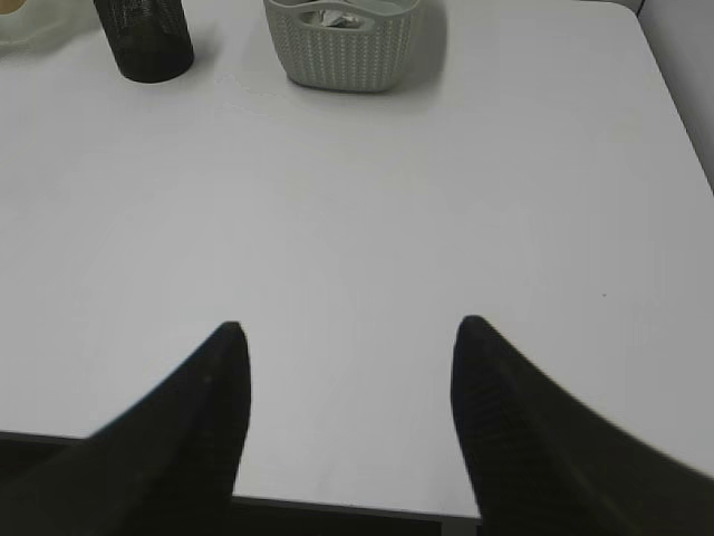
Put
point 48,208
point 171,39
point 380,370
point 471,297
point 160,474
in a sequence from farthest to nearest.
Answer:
point 171,39
point 48,208
point 471,297
point 380,370
point 160,474

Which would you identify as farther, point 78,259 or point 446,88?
point 446,88

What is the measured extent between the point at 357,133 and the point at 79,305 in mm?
266

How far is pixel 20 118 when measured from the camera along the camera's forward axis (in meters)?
0.509

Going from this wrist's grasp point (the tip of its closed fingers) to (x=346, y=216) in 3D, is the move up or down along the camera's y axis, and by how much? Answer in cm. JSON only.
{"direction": "up", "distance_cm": 5.1}

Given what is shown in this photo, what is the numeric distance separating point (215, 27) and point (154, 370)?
1.351ft

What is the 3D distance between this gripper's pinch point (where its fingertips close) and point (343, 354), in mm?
240

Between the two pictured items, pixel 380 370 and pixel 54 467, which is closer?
pixel 54 467

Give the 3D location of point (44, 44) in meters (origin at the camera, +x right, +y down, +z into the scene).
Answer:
(-0.333, -0.215, 0.582)

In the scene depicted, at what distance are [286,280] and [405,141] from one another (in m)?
0.180

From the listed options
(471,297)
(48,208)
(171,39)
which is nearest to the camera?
(471,297)

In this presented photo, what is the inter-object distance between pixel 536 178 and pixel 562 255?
0.269 feet

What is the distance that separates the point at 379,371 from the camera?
35.0cm

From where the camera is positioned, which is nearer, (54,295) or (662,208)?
(54,295)

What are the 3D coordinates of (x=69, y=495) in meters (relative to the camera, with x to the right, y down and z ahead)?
(-0.033, 0.028, 0.063)

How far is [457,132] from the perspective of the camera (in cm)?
49.8

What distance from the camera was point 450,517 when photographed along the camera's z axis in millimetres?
299

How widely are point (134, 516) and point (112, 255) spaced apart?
15.11 inches

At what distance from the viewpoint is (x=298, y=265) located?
1.323ft

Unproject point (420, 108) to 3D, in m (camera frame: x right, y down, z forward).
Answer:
(0.057, -0.132, 0.520)

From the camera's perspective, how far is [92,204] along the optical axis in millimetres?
441

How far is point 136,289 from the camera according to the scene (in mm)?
390

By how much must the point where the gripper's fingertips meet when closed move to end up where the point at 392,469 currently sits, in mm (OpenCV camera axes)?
(20, 101, 192)

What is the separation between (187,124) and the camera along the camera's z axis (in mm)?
505

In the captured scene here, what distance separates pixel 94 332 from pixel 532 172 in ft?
1.176

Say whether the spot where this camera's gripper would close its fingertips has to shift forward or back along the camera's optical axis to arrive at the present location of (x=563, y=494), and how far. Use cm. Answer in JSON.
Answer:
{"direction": "back", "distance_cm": 5.6}

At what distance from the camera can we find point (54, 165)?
1.540ft
